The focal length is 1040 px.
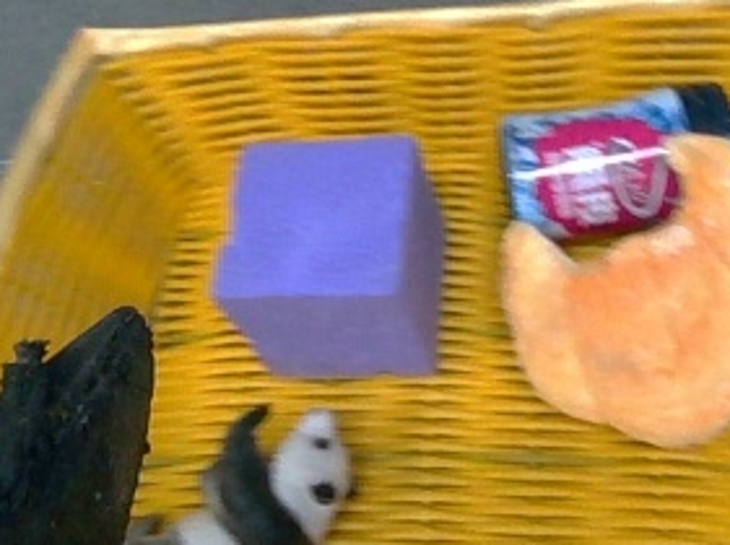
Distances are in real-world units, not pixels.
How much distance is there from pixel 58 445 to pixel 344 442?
0.264m

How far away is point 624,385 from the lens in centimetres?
29.1

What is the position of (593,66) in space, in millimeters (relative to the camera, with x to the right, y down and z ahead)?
(81, -73, 358)

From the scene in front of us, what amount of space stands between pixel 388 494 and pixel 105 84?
0.593 feet

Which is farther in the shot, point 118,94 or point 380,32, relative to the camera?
point 118,94

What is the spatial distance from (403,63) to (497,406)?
0.125 meters

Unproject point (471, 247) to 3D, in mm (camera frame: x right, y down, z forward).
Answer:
(38, -9, 369)

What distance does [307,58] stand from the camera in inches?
14.70

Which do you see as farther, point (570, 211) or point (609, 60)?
point (609, 60)

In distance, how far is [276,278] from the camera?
30.8 cm

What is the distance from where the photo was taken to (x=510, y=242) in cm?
32.2

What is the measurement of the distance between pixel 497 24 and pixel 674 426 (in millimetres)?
151

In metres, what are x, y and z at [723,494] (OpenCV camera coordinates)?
(0.108, 0.067, 0.310)

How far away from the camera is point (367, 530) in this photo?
12.98 inches

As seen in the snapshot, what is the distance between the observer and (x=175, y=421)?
36.1cm

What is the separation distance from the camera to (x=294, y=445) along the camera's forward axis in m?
0.315

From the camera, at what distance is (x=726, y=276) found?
28.1 cm

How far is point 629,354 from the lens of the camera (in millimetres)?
290

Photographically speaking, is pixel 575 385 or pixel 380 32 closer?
pixel 575 385

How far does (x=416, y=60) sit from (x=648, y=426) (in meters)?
0.154

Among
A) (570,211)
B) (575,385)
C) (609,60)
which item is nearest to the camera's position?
(575,385)

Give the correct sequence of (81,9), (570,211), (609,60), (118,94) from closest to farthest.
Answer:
(570,211), (609,60), (118,94), (81,9)

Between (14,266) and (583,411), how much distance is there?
0.185m
